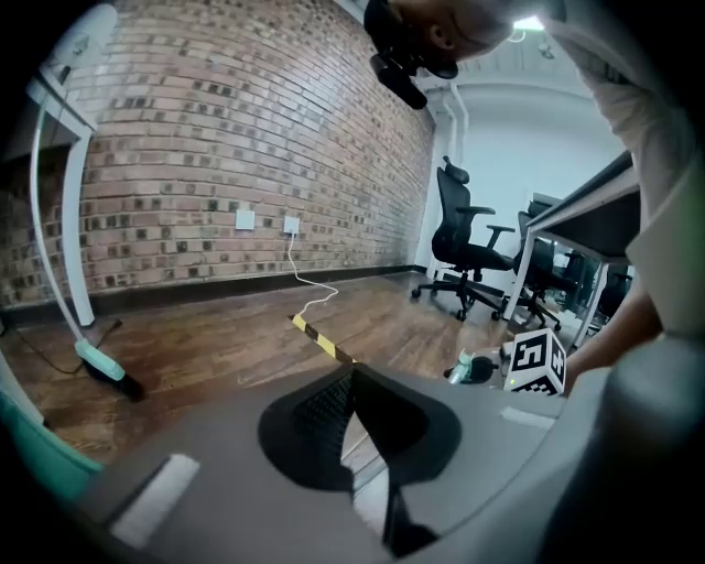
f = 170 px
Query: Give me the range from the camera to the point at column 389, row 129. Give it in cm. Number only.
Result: 118.4
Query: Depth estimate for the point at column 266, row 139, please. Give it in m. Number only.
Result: 0.602
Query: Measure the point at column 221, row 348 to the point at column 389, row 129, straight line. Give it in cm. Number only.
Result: 190.3
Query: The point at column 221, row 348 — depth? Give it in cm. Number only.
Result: 40.9
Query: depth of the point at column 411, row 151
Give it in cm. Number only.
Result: 153.6
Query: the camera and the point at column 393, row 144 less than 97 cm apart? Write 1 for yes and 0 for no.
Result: 0
